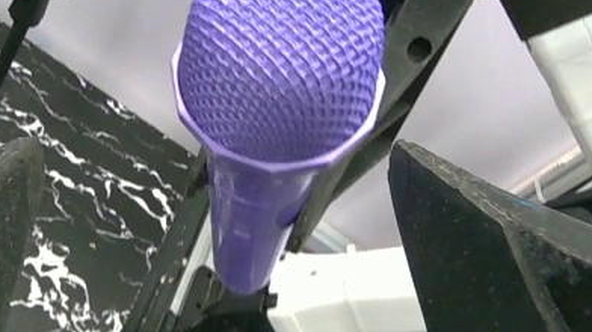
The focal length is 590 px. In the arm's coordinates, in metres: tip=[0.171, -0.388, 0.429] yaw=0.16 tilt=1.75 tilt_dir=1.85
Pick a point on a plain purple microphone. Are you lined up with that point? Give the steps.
Plain purple microphone: at (280, 82)
Where the gripper would land, going straight down: (215, 155)
Offset right in the image ≈ -0.009 m, after correcting for the viewing angle (in raw pixels, the point is right of the landing spot)
Offset up in the image ≈ -0.016 m, after correcting for the viewing angle (in raw pixels, the point is above the landing spot)
Image right, in the arm's axes = (cos(yaw), sin(yaw)) = (cos(0.16), sin(0.16)) = (0.987, 0.159)
Image up, in the arm's axes = (-sin(yaw), cos(yaw)) = (-0.159, 0.987)
Move = offset right × image right + offset up × image up = -0.009 × (0.987, 0.159) + (-0.016) × (-0.159, 0.987) = (-0.006, -0.017) m
Target = tip + move = (0.171, -0.388) + (-0.006, -0.017) = (0.165, -0.405) m
Distance to move = √((-0.006)² + (-0.017)²) = 0.018 m
Lined up (within 0.02 m)? 0.018 < 0.02, so yes
